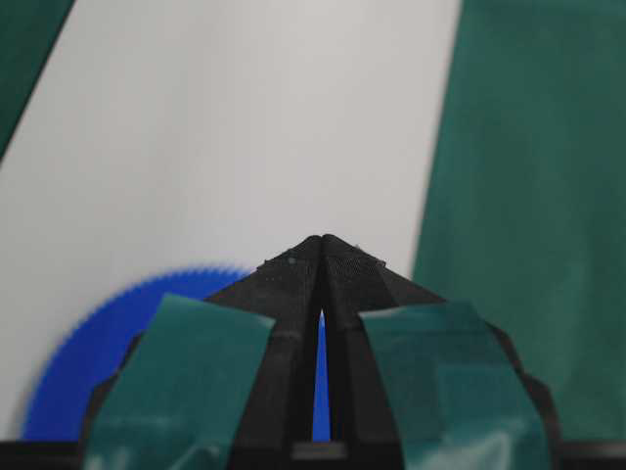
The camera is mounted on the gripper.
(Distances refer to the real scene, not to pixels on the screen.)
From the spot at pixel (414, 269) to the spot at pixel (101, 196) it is 0.153 m.
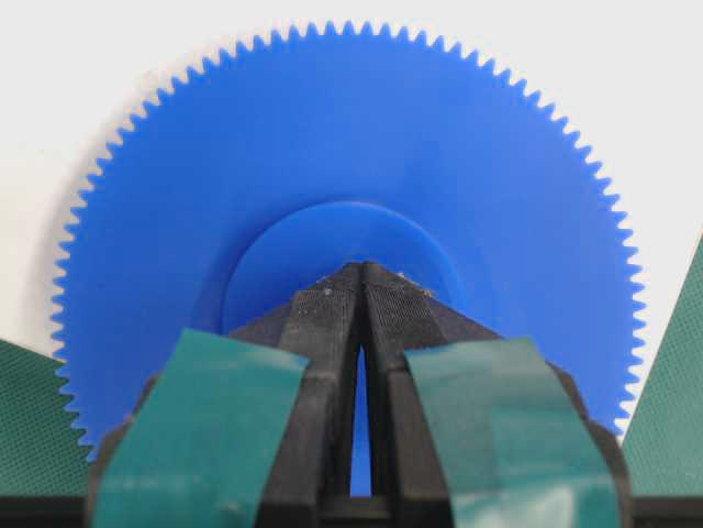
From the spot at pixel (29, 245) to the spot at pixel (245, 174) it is 0.056 m.
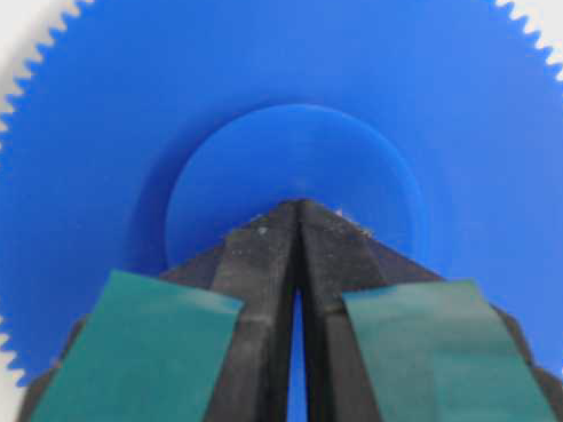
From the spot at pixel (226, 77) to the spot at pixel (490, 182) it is 0.062 m.
